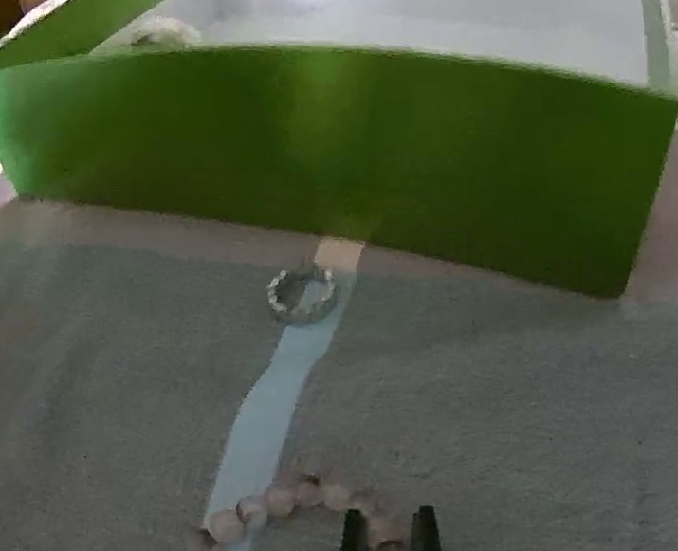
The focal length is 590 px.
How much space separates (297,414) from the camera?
15.6cm

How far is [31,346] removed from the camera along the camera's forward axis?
0.191 metres

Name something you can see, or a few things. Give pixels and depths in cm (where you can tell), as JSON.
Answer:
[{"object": "pink bracelet", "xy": [250, 522]}, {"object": "small ring", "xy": [300, 296]}, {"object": "green box", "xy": [326, 142], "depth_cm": 17.2}]

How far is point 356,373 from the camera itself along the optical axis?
0.163 metres

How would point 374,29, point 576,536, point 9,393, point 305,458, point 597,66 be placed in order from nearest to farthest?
point 576,536
point 305,458
point 9,393
point 597,66
point 374,29

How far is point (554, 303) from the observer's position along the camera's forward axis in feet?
0.562

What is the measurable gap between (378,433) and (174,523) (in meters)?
0.060

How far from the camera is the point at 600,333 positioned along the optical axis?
16.1cm

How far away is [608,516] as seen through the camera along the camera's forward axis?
0.123 m

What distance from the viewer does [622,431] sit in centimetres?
13.8

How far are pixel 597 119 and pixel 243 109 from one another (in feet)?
0.335

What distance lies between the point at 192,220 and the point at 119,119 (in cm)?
5.0

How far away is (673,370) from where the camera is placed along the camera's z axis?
0.149 m

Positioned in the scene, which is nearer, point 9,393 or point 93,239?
point 9,393

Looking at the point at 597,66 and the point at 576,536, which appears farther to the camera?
the point at 597,66

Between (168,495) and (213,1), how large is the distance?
33.3 centimetres

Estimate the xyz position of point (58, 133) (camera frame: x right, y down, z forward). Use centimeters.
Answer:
(-11.4, -6.2, 21.5)

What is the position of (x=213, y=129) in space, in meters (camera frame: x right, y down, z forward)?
(-0.041, -0.048, 0.184)
